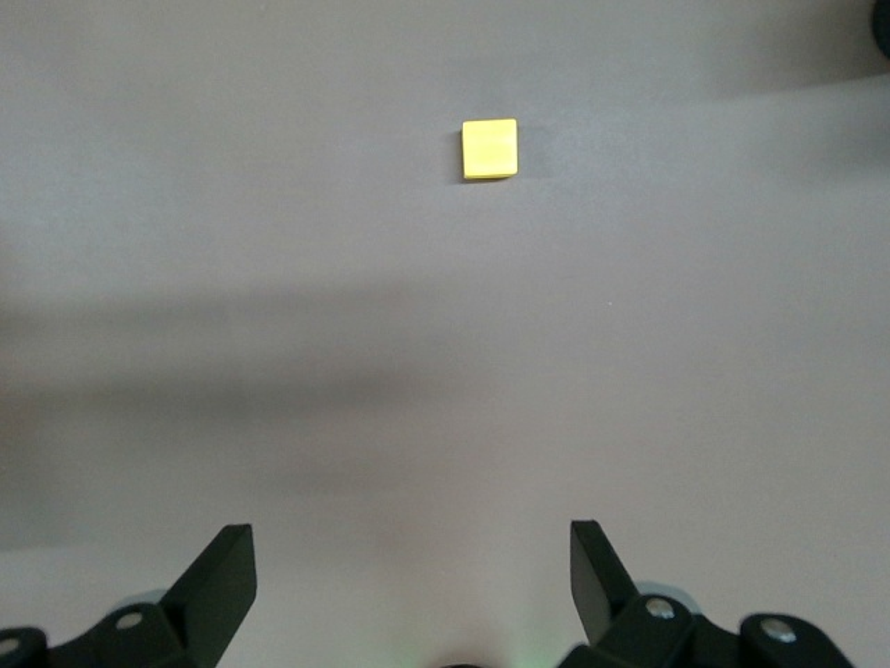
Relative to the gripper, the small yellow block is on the right.
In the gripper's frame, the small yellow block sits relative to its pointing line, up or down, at 7.9 in up.
